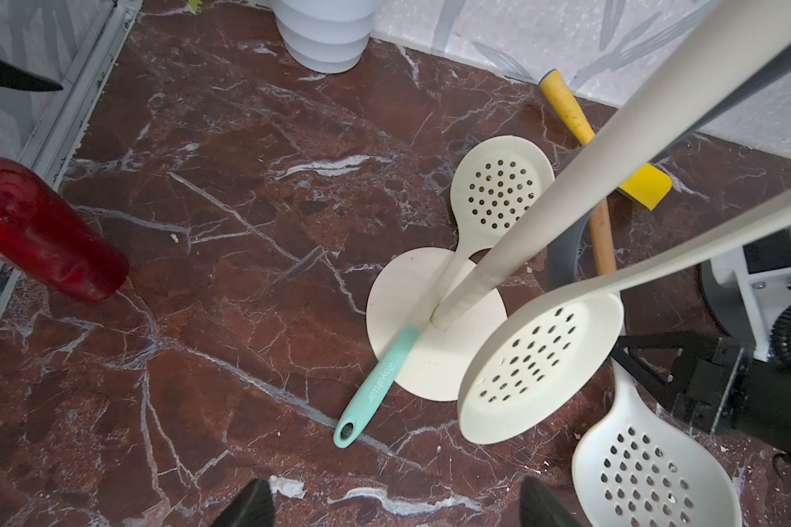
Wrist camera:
Tell me the sideways distance I'd have to cover to line up with the red bottle at pixel (26, 224). Just about 8.3 inches to the left.
How far above or below the gripper's pointing line does the red bottle at pixel (26, 224) sit in the in-hand camera? 1.3 inches up in the tool frame.
how far the teal handle at pixel (371, 388) from gripper fingers It measures 7.6 inches.
Distance the end effector must still advance to draw even with the red bottle at pixel (26, 224)? I'd say 5.2 inches.
